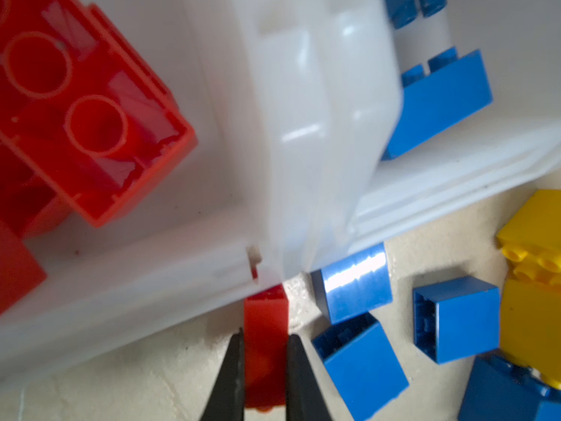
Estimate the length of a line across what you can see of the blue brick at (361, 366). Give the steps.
Physical span ≈ 3.2 cm
Endpoints: (333, 381), (392, 350)
Span in the image = √((392 - 333)² + (381 - 350)²) = 67 px
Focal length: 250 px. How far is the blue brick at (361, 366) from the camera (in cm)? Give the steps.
Depth = focal length × physical span / span in the image = 250 × 3.2 / 67 = 11.9 cm
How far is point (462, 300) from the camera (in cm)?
12.4
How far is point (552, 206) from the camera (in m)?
0.137
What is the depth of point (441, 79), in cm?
8.9
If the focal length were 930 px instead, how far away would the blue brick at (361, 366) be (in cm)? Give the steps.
Depth = focal length × physical span / span in the image = 930 × 3.2 / 67 = 44.4 cm
